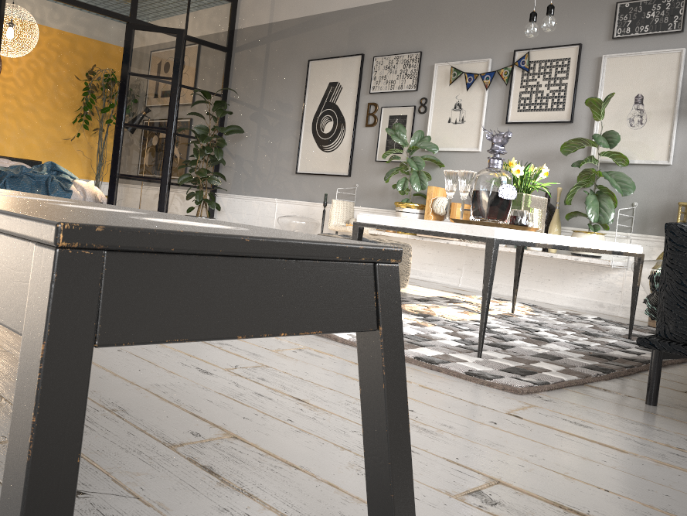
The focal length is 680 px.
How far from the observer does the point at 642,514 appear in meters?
1.29

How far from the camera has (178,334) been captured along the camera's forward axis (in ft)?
1.84

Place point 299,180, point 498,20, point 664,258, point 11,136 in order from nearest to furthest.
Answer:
point 664,258
point 498,20
point 299,180
point 11,136

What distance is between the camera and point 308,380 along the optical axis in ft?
6.58

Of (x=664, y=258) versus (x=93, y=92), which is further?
(x=93, y=92)

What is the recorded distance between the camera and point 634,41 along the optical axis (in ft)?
16.1

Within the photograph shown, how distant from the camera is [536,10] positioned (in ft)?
17.9

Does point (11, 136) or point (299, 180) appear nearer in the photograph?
point (299, 180)

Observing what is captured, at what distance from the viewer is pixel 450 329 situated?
3.18 m

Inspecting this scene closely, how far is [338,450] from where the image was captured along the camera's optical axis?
1.44 meters

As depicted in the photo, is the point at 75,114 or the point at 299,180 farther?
the point at 75,114

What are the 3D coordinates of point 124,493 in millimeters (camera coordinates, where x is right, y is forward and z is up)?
(-354, 1119, -379)

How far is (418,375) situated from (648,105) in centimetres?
352

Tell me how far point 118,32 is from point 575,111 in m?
7.36

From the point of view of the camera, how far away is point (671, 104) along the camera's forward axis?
4.70 m

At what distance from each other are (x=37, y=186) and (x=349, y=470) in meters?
7.09

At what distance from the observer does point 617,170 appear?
497 cm

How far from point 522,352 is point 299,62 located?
17.8ft

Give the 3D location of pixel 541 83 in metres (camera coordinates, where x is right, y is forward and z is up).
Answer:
(1.57, 5.38, 1.38)

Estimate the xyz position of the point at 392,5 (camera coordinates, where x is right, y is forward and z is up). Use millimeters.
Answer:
(479, 6526, 2442)

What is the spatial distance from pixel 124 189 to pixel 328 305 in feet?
23.7

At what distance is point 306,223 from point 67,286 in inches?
248

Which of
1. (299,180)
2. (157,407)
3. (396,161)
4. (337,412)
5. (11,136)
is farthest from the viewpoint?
(11,136)
